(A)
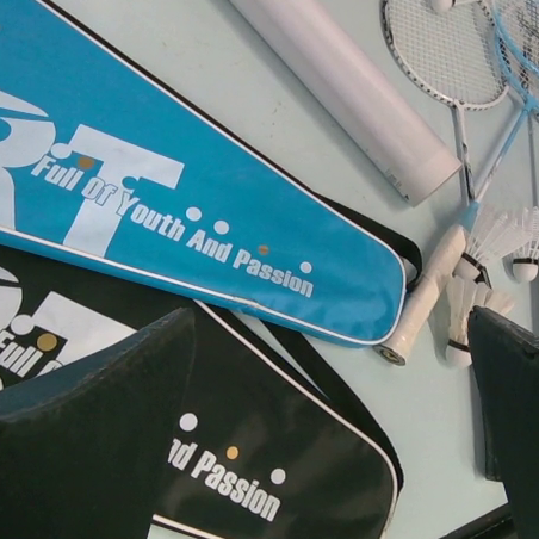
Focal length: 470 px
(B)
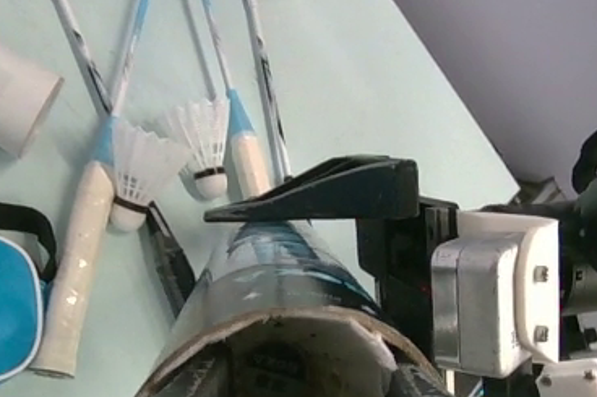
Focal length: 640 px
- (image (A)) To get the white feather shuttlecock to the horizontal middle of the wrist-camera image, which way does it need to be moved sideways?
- left
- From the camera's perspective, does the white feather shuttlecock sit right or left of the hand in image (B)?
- left
